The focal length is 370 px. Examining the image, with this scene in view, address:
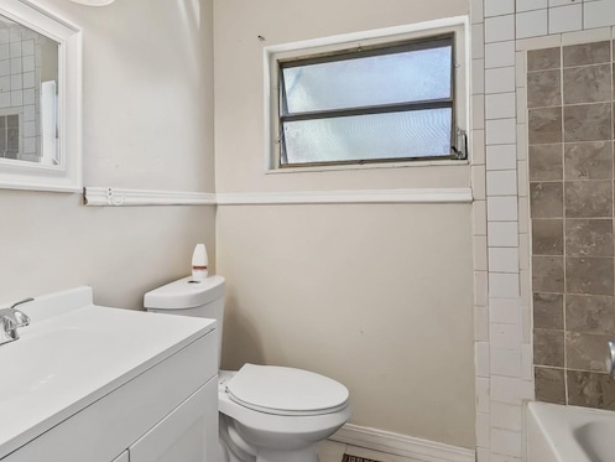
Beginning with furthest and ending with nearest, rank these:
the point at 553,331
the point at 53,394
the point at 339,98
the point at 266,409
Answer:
the point at 339,98 > the point at 553,331 > the point at 266,409 > the point at 53,394

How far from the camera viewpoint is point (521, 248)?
5.28 ft

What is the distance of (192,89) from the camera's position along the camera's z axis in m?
1.74

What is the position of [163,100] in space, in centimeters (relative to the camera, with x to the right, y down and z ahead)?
(-63, -56, 154)

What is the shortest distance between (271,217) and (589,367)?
1442 mm

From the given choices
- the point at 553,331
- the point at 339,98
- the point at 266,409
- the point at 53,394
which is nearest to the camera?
the point at 53,394

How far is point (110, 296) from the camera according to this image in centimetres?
126

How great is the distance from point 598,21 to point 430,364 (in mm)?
1523

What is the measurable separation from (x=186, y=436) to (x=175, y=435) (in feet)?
0.19

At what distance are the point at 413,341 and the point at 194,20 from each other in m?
1.85

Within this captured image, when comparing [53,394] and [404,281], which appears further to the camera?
[404,281]

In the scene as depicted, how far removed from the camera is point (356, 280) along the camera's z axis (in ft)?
5.83

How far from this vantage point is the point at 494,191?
1.62 meters

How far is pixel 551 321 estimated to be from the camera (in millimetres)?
1594

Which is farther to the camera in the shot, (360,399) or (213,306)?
(360,399)

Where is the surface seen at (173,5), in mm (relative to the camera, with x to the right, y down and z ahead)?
(-607, -1019, 1587)

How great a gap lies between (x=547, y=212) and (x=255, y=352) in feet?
4.78

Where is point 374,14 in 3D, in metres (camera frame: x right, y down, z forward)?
(0.31, -1.01, 1.72)

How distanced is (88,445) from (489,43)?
1.88 meters

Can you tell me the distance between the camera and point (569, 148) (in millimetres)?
1531

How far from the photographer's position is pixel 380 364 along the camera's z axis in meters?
1.77

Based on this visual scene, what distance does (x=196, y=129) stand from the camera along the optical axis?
1772 mm
